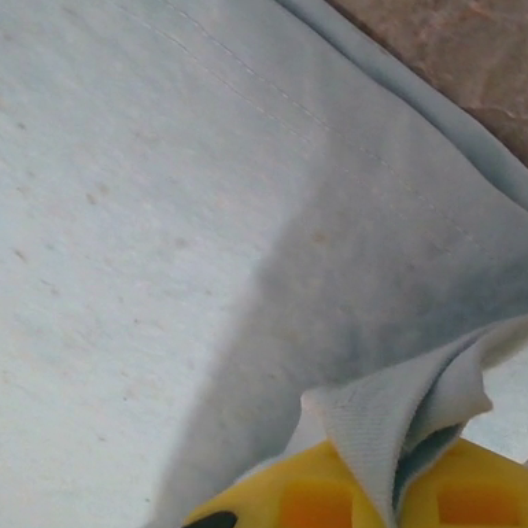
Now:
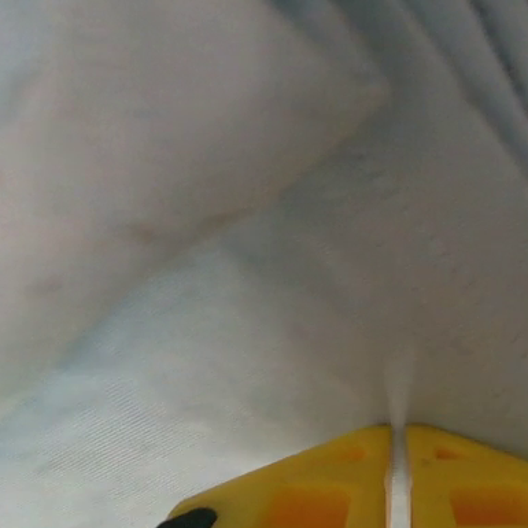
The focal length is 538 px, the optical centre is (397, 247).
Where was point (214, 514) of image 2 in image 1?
on the gripper
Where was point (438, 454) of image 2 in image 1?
on the gripper
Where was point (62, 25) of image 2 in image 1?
[12, 121]
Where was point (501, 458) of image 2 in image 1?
on the gripper
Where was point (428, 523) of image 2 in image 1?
on the gripper
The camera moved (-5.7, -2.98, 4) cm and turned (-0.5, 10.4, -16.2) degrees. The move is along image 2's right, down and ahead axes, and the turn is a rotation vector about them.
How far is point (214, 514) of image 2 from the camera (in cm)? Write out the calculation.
In image 1: it moves with the camera, so can't triangulate
Depth by eye ≈ 6.2 cm
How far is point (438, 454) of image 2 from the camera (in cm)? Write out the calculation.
In image 1: it moves with the camera, so can't triangulate
Depth by eye ≈ 8.0 cm
